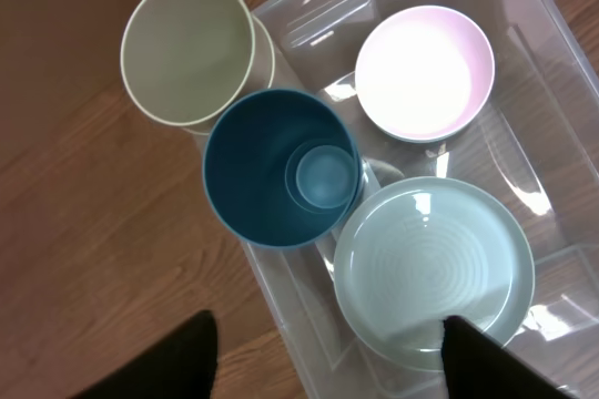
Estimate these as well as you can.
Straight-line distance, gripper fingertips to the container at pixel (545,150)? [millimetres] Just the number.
351
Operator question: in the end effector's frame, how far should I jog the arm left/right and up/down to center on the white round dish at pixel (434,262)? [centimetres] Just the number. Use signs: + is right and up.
(10.2, -14.4)
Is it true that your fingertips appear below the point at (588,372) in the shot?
no
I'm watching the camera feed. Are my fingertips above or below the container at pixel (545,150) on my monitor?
below
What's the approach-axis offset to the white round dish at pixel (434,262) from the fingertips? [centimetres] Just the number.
22.9
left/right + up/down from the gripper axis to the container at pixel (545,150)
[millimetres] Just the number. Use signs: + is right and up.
(213, -41)
